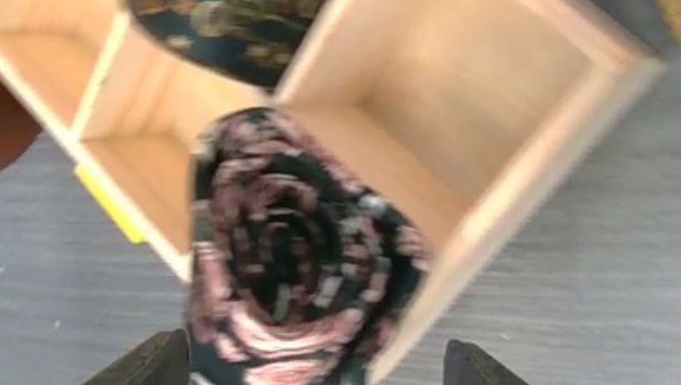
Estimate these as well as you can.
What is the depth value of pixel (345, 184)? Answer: The photo places pixel (345, 184) at a depth of 22.6 centimeters.
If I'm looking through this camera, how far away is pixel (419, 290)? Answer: Pixel (419, 290) sits 21.2 centimeters from the camera.
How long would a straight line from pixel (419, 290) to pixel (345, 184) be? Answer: From pixel (419, 290) to pixel (345, 184) it is 4.0 centimeters.
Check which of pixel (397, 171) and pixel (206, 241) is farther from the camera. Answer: Of the pair pixel (397, 171) and pixel (206, 241), the one farther out is pixel (397, 171).
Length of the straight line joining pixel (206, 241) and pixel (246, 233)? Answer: Pixel (246, 233) lies at a distance from pixel (206, 241) of about 2.3 centimeters.
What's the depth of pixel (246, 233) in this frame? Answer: The camera is separated from pixel (246, 233) by 22.9 centimeters.
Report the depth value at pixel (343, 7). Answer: By my estimate, pixel (343, 7) is 22.9 centimeters from the camera.
